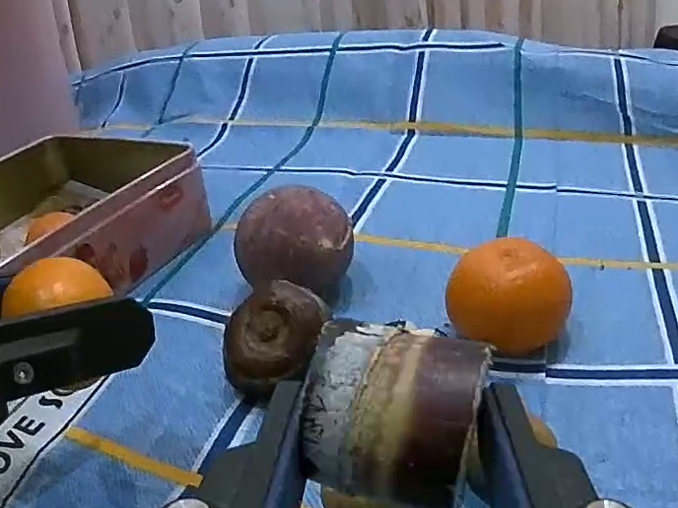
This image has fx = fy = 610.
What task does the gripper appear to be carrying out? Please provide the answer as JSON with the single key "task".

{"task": "grasping a short cylindrical piece with its jaws"}

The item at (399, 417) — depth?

It's roughly 10 centimeters from the lens.

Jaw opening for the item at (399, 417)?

Somewhere near 3 centimeters.

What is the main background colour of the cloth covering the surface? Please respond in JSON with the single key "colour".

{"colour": "blue"}

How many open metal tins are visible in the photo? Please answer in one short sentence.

There is one open metal tin visible.

